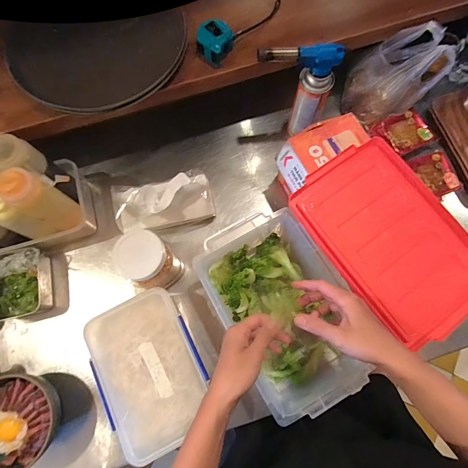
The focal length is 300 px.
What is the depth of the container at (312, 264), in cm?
56.2
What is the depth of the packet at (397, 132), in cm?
68.8
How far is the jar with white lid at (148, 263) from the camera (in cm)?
58.4
